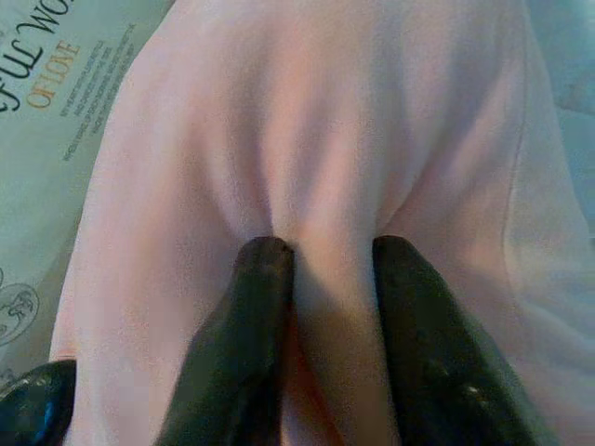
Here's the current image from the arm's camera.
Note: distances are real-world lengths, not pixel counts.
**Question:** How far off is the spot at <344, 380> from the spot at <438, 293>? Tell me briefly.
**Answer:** approx 2.5 cm

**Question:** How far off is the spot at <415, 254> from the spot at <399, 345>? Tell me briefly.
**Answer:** approx 2.1 cm

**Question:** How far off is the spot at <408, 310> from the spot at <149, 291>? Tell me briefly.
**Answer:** approx 6.2 cm

